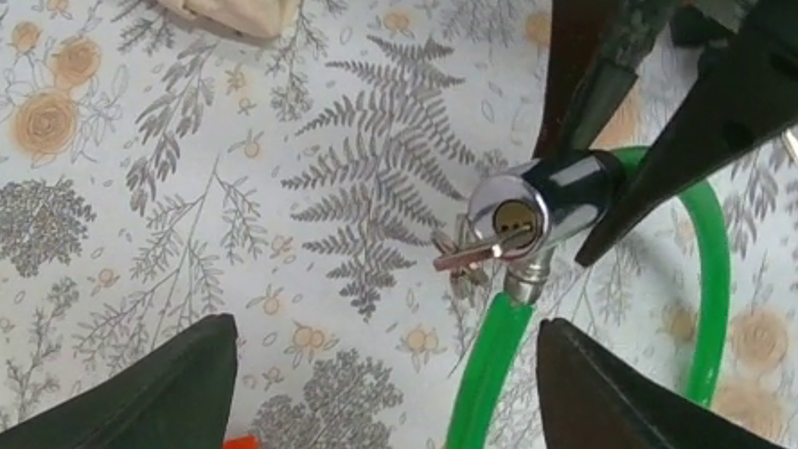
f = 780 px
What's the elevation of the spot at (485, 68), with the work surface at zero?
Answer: 0mm
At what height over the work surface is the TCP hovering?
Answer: 257mm
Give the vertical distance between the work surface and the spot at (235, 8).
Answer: 36mm
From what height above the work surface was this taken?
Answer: 406mm
